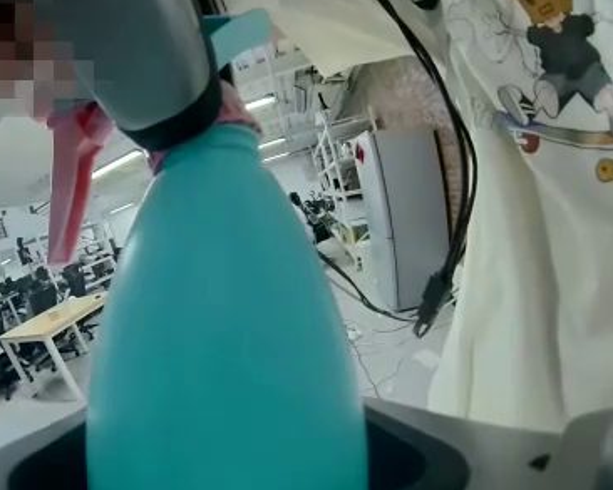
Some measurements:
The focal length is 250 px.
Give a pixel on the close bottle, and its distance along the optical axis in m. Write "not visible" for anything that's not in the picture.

(226, 400), 0.05 m

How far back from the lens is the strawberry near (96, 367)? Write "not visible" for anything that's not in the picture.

not visible

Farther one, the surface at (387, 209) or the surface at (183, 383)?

the surface at (387, 209)

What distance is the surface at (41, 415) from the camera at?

1.10 m

